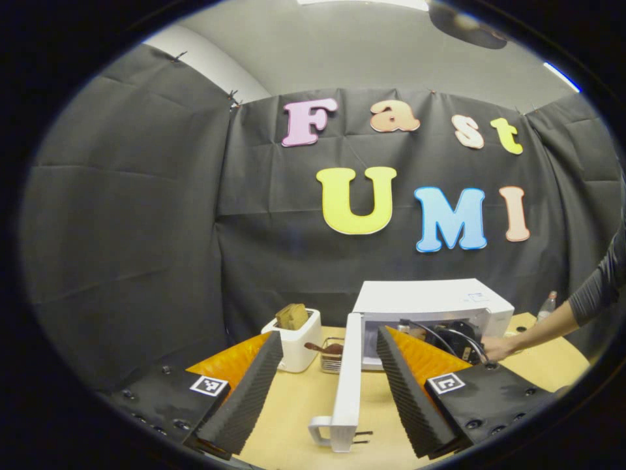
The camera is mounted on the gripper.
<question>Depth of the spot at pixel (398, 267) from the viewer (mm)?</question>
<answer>798 millimeters.</answer>
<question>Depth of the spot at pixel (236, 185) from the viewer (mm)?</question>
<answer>944 millimeters.</answer>
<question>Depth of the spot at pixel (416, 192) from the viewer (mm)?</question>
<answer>797 millimeters.</answer>
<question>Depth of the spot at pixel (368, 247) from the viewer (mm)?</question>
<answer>826 millimeters.</answer>
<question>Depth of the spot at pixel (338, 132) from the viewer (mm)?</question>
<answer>919 millimeters.</answer>
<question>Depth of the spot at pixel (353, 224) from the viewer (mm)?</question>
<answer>843 millimeters.</answer>
